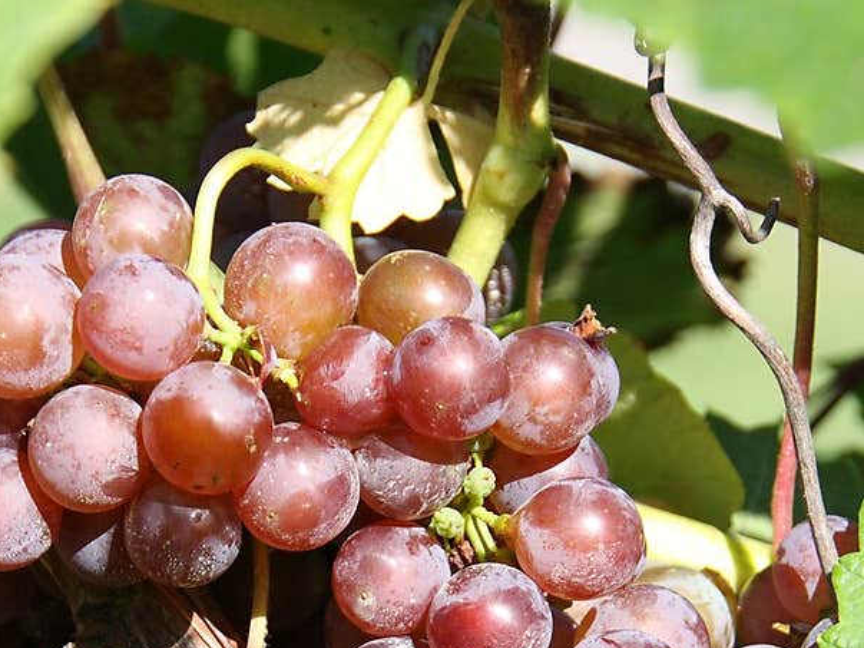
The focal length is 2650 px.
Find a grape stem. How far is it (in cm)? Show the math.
Location: (732, 304)
Endpoints: (639, 43), (836, 564)
Size in the image = √((836 − 639)² + (564 − 43)²) = 557 px
Physical size ≈ 6.7 cm
Depth = focal length × physical size / size in the image = 2650 × 6.7 / 557 = 31.9 cm
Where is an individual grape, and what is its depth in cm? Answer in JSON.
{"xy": [13, 329], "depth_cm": 30.3}
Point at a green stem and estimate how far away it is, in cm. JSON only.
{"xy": [477, 76], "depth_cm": 36.1}
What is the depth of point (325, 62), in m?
0.354
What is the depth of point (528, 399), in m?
0.314
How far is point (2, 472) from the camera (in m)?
0.311
